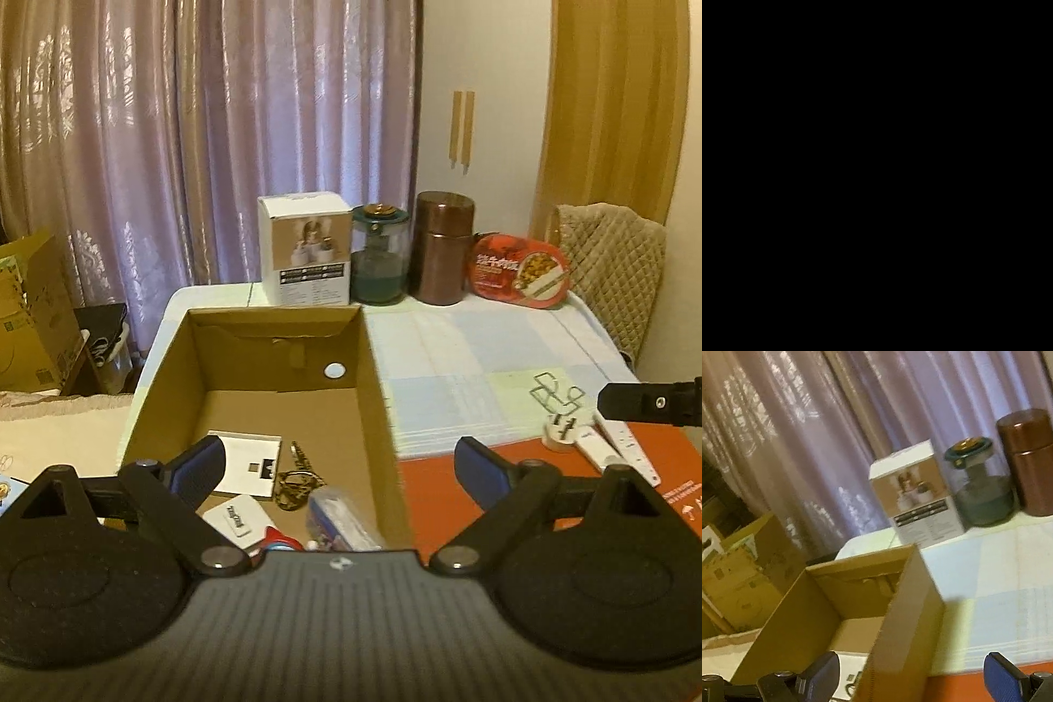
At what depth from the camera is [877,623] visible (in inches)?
21.90

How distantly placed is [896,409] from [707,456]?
49.63 inches

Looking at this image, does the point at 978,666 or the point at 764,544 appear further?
the point at 764,544

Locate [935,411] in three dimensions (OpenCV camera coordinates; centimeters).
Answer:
(25.4, -53.6, 147.1)

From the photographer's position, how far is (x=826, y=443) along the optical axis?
1677mm

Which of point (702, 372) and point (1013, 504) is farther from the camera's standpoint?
point (702, 372)

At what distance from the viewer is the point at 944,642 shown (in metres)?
0.453

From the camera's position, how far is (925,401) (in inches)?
57.65

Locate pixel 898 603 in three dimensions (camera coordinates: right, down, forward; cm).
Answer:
(2.4, 9.0, 38.1)

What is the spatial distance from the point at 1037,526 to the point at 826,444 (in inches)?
51.44

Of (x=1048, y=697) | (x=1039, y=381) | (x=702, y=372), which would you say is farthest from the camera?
(x=702, y=372)

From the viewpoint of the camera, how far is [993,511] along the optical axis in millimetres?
635

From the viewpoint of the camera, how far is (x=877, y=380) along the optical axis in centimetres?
142.4

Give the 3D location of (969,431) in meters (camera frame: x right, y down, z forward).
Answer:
(0.407, -0.445, 1.447)

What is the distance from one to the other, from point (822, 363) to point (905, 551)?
4.268 feet

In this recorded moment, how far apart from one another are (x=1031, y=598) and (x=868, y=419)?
3.997ft

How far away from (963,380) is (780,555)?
107.8 centimetres

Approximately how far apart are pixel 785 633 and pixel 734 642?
1019 mm

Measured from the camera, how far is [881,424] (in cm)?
151.4

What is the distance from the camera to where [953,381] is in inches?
53.18

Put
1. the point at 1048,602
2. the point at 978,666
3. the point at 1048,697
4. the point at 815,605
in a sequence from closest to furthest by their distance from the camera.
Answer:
the point at 1048,697, the point at 978,666, the point at 1048,602, the point at 815,605

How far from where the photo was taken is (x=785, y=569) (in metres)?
1.345

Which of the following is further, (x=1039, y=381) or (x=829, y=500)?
(x=829, y=500)
